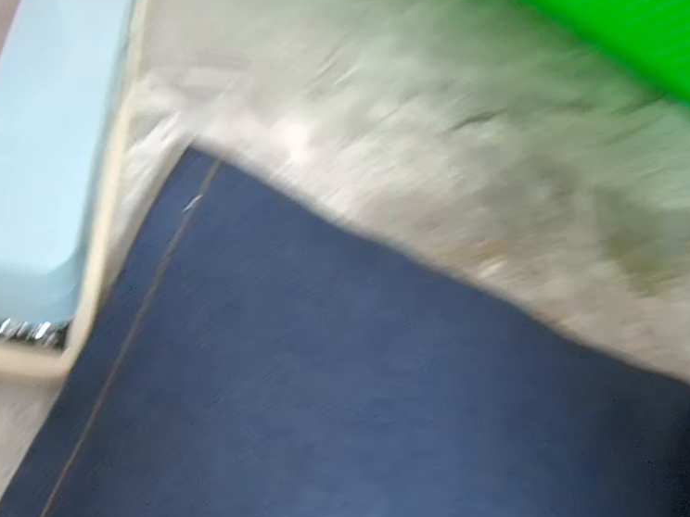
Guess how far the spot at column 503, row 308 is from the lens.
[a] 47.8cm
[b] 25.0cm
Answer: [b]
Estimate the camera's range to the spot at column 82, row 107.
[a] 16.2cm
[b] 11.2cm
[c] 7.8cm
Answer: [a]
How much distance separates the camera from the spot at column 633, row 485?
[a] 39.6cm
[b] 23.5cm
Answer: [b]
does the spot at column 450, row 344 sit further than 50cm away from the lens
[a] No
[b] Yes
Answer: [a]
Which is nearer to the camera, would you say: the spot at column 145, row 488 or the spot at column 663, row 163?
[a] the spot at column 145, row 488
[b] the spot at column 663, row 163
Answer: [a]
Estimate the distance between the camera and the spot at column 33, row 263.
[a] 13.6cm
[b] 9.7cm
Answer: [a]
